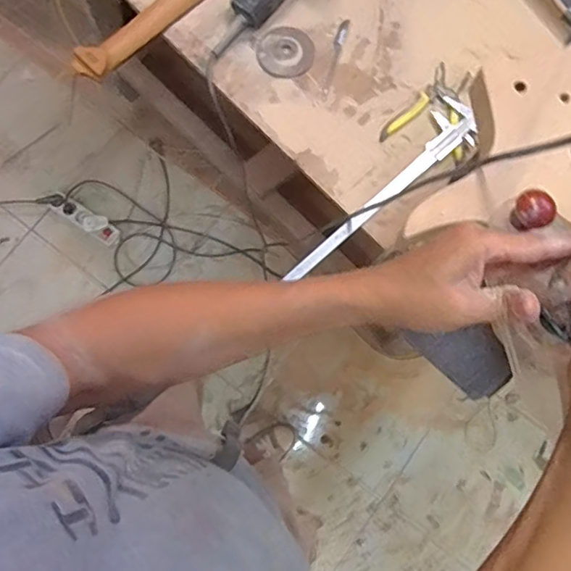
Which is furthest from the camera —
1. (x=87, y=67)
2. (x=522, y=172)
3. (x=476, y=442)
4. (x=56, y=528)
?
(x=476, y=442)

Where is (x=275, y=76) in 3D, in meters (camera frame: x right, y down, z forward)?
(-0.015, -0.322, 0.828)

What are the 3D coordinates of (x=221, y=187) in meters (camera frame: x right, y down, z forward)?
(-0.177, -0.271, 1.486)

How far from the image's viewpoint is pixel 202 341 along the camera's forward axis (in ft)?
1.294

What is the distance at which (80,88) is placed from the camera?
1.556m

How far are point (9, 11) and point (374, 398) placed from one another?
1599 mm

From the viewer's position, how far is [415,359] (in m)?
1.380

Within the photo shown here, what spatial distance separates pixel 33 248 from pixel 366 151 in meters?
1.055

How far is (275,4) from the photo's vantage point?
2.762 feet

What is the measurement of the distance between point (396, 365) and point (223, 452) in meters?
0.900

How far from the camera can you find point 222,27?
0.837 m

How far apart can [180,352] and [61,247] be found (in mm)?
1206

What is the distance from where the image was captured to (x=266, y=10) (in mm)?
841

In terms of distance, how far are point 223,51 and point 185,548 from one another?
717mm

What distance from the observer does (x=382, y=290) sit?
0.384m

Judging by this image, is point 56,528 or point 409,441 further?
point 409,441

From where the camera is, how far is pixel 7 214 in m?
1.493

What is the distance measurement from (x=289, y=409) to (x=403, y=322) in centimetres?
104.9

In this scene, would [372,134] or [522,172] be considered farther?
[372,134]

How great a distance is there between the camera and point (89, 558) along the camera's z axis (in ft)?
0.896

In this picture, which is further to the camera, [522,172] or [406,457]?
[406,457]

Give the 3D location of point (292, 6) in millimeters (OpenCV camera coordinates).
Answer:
(11, -439, 845)

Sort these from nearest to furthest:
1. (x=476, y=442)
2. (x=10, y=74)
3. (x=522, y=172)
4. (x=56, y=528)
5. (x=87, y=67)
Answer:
(x=56, y=528), (x=522, y=172), (x=87, y=67), (x=476, y=442), (x=10, y=74)
